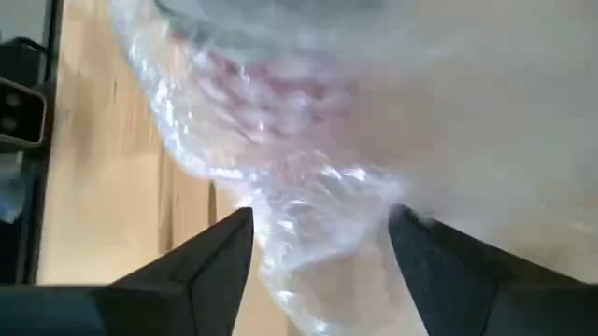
The surface at 507,28 farther than the surface at 23,313 by in centimeters? No need to be exact.
Answer:
about 15 cm
Length of the straight line joining the surface at 491,102 and the surface at 266,265 in centimeters? No need to be exact.
Answer:
about 17 cm
How far from the camera would you say the surface at 223,92 is in centimeters? No need to be exact.
Answer:
about 20 cm
From where this photo was taken, how far away is the surface at 190,255 in centimeters? No need to be exact.
Answer:
about 7 cm
Tell me the distance between the camera and the surface at 458,90. (in centimeters) No need to be exact.
Answer:
about 19 cm
i need the depth for the surface at 491,102
(in centimeters) No need to be exact.
Answer:
about 18 cm
For this image, determine the depth of the surface at 266,265. (in centimeters) No need to be exact.
Answer:
about 19 cm
